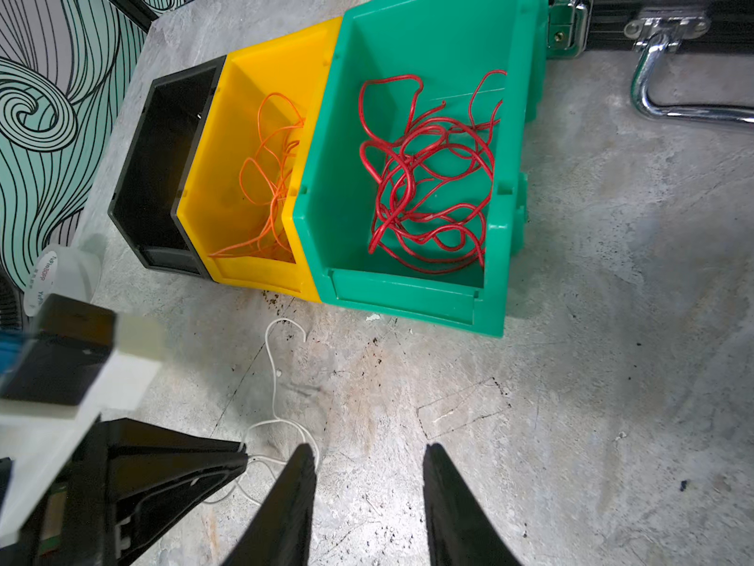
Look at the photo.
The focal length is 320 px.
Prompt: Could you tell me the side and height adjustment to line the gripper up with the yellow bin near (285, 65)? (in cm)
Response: 6.1 to the left; 11.6 up

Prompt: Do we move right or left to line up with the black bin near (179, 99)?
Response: left

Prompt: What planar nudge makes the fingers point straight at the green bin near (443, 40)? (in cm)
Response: 5.2 to the right; 12.4 up

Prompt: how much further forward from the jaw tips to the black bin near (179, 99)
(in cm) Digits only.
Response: 31.8

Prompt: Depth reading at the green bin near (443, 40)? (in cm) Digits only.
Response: 20.4

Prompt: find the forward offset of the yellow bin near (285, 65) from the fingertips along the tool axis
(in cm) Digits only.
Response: 23.8

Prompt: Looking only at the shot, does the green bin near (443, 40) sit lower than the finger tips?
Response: no

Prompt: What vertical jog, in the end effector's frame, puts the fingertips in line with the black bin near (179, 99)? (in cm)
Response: 9.5 up

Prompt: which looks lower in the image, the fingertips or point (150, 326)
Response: the fingertips

